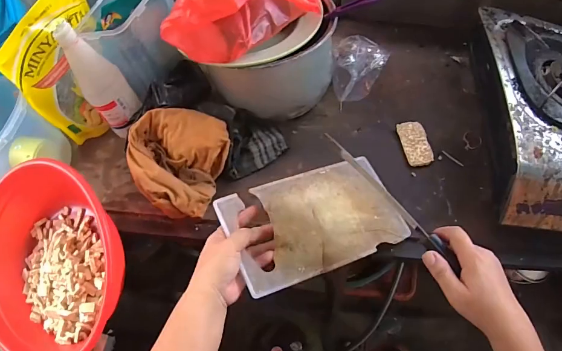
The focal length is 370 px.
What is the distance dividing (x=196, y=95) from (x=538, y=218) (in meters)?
0.567

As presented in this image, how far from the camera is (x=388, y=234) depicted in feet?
1.605

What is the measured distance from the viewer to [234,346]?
47.94 inches

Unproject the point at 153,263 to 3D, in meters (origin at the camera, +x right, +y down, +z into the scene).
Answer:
(-0.413, 0.280, 1.128)

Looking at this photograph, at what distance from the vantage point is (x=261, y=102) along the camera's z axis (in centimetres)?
56.9

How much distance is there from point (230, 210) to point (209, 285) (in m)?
0.116

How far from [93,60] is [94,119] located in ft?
0.594

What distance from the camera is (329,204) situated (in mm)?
500

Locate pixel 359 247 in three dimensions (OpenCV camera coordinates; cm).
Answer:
(10.3, 9.2, 47.0)

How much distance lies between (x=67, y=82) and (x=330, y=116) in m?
0.478

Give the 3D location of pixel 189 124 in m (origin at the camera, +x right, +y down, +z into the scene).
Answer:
(-0.133, -0.077, 0.531)

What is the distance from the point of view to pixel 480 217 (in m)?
0.493

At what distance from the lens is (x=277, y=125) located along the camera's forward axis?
604mm

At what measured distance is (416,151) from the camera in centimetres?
55.0

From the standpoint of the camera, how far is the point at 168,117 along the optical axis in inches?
21.13

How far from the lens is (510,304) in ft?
1.009
